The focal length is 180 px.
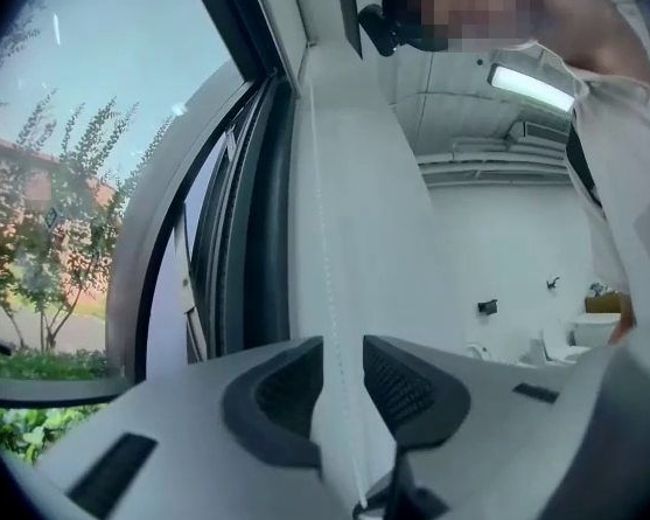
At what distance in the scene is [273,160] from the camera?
280 mm

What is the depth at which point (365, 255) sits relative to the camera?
23.5cm

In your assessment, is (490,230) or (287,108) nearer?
(287,108)

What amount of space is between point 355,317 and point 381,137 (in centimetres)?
32.1

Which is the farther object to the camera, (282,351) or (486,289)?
(486,289)

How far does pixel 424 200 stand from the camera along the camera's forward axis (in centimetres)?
23.1

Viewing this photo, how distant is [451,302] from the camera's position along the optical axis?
7.44 inches

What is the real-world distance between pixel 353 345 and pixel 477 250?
2.13 meters

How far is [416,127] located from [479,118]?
76.6 cm

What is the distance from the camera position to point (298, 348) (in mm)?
84

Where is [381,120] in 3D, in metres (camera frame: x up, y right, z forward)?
(0.289, 0.111, 0.293)

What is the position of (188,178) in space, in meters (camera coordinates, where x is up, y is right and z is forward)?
(0.150, -0.261, 0.272)

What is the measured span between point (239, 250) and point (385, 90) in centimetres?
179.1

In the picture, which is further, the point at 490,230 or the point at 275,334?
the point at 490,230

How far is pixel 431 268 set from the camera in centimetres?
20.7

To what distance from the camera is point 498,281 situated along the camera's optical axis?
1389 millimetres

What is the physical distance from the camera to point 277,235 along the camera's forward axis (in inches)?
9.54

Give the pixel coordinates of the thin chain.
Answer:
(328,270)
